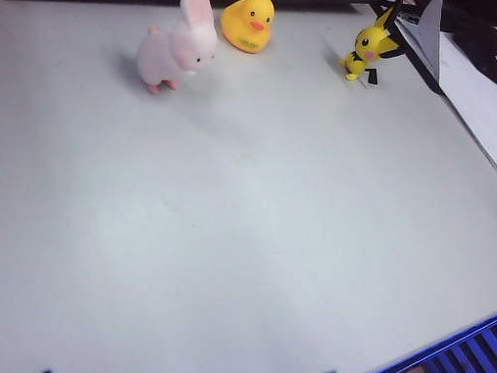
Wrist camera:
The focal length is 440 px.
Q1. Give me the signed offset of the figurine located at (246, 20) from the camera along each of the axes x right, y down, z forward, in cm.
A1. 1.2, -14.8, 36.7

Q2. camera frame is x right, y down, z forward. where is the rabbit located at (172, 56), in cm?
A2. -3.7, -8.9, 27.5

